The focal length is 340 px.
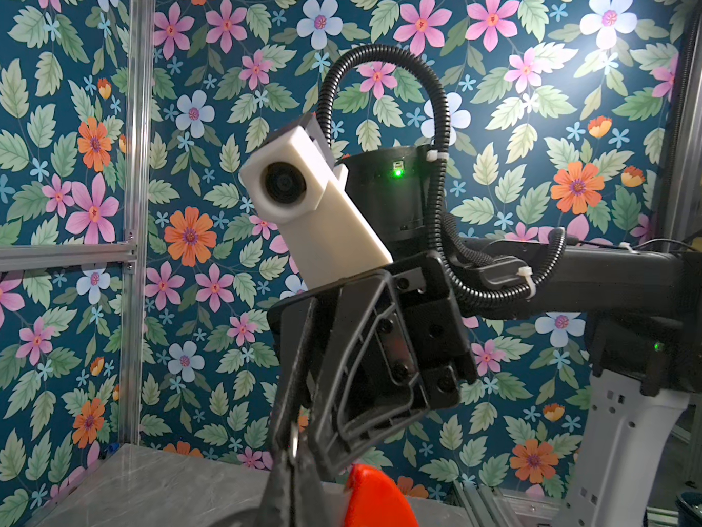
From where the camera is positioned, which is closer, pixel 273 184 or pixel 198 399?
pixel 273 184

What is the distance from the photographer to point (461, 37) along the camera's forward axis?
2.283 ft

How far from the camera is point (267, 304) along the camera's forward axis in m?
0.722

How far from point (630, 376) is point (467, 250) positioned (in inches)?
10.15

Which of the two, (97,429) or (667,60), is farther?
(667,60)

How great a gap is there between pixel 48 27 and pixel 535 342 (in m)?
0.979

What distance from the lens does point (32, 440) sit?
1.554 feet

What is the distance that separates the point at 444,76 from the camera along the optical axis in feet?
2.294

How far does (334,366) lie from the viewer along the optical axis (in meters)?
0.132

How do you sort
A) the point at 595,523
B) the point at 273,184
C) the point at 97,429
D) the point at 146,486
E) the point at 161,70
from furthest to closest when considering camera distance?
the point at 161,70, the point at 97,429, the point at 146,486, the point at 595,523, the point at 273,184

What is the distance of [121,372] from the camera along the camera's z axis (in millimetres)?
688

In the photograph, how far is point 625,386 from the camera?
399 mm

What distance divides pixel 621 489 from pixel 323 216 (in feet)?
1.390

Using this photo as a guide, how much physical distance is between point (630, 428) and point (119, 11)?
98.0 centimetres

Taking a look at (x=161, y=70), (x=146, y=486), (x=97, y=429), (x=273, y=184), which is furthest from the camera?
(x=161, y=70)

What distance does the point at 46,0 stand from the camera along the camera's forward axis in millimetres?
457

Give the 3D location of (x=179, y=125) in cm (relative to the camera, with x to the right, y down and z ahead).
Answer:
(-37.1, -27.7, 69.7)

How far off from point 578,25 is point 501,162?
0.247m

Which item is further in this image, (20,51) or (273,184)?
(20,51)

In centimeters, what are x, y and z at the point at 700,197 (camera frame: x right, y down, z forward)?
(57.6, -10.1, 69.0)

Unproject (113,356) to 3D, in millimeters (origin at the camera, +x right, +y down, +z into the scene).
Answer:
(-516, 189, 666)

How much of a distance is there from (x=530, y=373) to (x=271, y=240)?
0.577 metres

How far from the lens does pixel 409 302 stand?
189mm
